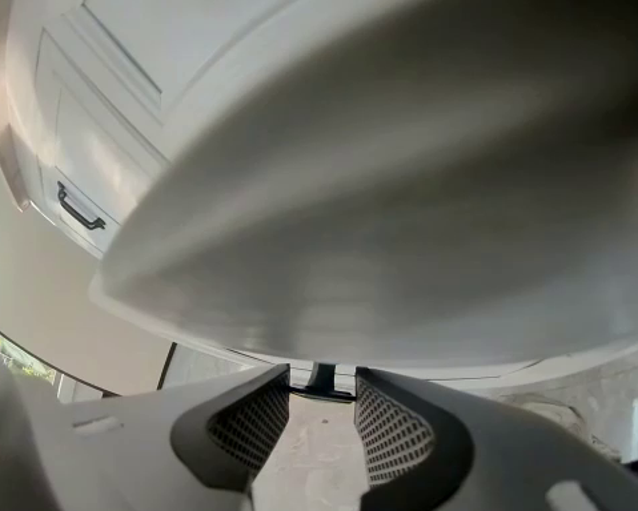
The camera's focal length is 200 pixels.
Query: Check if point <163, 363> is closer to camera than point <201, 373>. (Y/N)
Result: N.
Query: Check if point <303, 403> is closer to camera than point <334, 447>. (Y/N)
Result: N.
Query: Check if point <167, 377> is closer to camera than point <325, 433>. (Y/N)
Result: N.
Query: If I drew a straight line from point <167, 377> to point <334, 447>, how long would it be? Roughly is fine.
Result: Approximately 82 cm.
